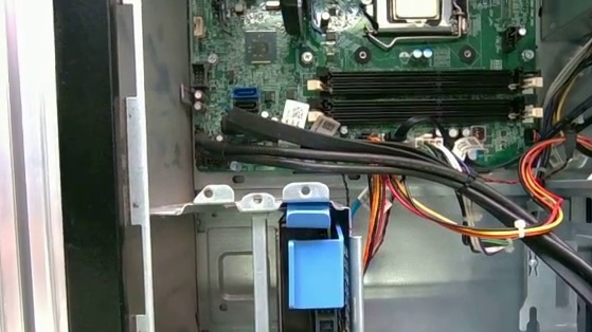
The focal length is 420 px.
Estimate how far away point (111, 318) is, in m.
0.141
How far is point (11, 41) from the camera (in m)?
0.306
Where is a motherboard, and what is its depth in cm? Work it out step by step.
Pixel: (340, 41)
Edges: (191, 56), (535, 56)
Size in the image = 535 − 191 = 344 px
Physical size ≈ 24.5 cm
Depth = focal length × physical size ÷ size in the image = 420 × 24.5 ÷ 344 = 29.9 cm
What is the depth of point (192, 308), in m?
0.291
